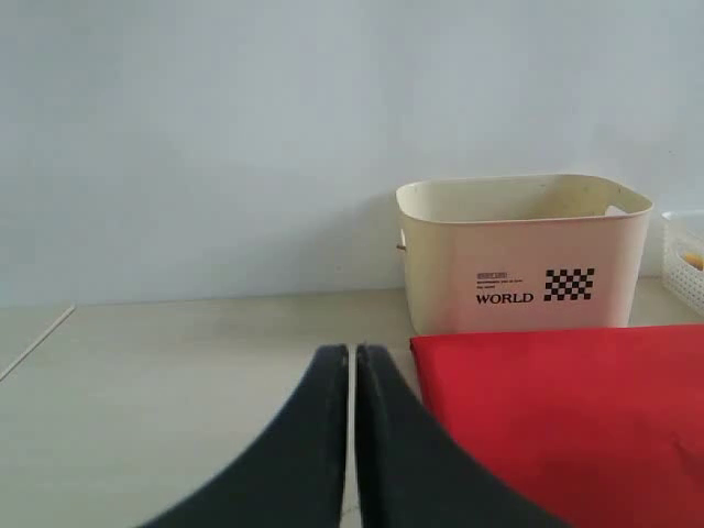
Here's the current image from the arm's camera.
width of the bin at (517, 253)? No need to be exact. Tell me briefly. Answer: The estimated width of the bin at (517, 253) is 0.24 m.
